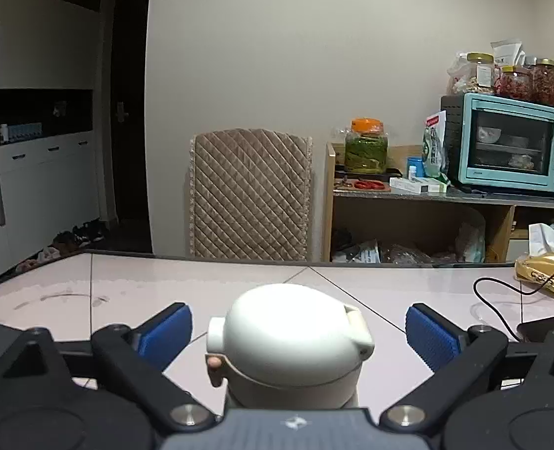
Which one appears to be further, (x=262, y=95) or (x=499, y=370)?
(x=262, y=95)

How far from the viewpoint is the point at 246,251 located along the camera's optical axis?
1.309 meters

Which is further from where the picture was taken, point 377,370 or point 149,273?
point 149,273

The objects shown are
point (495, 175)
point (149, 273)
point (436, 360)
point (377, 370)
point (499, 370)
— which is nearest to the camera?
point (499, 370)

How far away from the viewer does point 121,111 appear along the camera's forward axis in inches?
114.22

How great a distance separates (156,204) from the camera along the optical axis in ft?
4.948

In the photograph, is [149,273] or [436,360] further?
[149,273]

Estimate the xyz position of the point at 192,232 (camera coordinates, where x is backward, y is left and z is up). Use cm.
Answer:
(-131.5, 30.6, -2.9)

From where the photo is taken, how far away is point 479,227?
3.563 ft

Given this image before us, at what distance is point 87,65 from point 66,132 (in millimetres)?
581

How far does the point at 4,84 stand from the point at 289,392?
253.5cm

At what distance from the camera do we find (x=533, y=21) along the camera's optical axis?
3.507ft

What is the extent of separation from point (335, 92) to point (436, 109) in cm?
38.4

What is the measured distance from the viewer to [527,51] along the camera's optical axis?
111.6cm

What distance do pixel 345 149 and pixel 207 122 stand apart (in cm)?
53.9

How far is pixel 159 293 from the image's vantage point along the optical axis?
54.8 cm

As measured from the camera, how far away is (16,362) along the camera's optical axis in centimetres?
6.9

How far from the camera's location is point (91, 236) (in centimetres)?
270.3

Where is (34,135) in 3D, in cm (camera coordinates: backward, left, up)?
(-223.4, 179.4, 64.7)

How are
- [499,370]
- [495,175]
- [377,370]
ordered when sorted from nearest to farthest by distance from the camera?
[499,370] < [377,370] < [495,175]

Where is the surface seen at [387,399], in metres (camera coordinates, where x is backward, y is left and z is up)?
(-0.330, -0.109, -0.176)

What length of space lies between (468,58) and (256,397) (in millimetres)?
1236

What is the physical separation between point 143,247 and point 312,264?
7.432ft
